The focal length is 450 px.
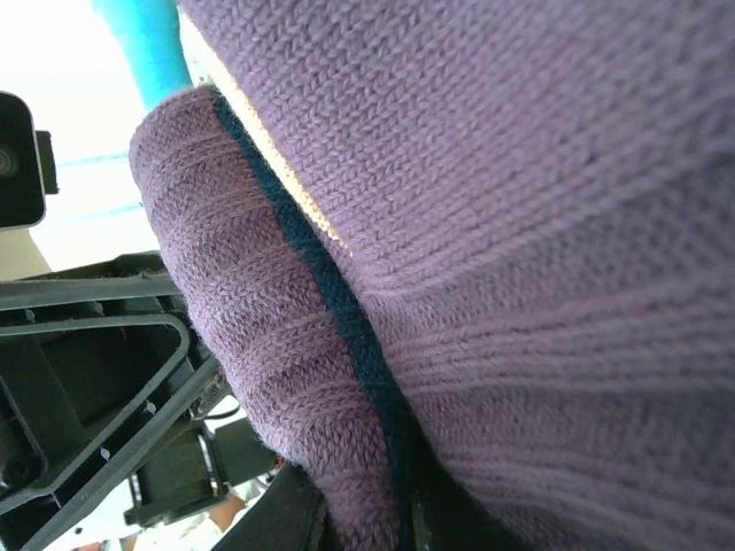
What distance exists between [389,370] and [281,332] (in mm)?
21

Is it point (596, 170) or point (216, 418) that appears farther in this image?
point (216, 418)

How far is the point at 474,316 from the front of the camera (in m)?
0.06

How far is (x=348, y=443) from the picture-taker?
72mm

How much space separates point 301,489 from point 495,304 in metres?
0.04

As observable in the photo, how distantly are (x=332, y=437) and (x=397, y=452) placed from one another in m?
0.01

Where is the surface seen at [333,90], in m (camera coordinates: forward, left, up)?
(0.061, 0.004, 0.025)

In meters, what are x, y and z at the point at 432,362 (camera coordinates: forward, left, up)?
(0.072, -0.011, -0.014)

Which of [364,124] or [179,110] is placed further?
[179,110]

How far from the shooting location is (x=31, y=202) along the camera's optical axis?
0.15 metres

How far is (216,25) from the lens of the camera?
2.57 inches

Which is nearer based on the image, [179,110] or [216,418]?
[179,110]

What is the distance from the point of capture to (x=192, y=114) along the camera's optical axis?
0.09 meters

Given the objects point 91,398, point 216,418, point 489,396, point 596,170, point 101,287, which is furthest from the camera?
point 216,418

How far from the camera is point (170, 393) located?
121 millimetres

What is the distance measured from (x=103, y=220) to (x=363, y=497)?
68.1 cm

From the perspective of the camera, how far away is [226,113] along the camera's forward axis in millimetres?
90

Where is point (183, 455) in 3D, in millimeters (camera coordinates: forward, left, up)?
(442, 179, -180)

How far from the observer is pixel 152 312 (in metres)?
0.11

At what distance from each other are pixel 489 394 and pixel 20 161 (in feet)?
0.53

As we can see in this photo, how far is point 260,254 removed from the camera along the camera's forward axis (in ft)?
0.28

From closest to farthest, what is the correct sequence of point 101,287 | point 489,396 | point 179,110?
point 489,396 → point 179,110 → point 101,287
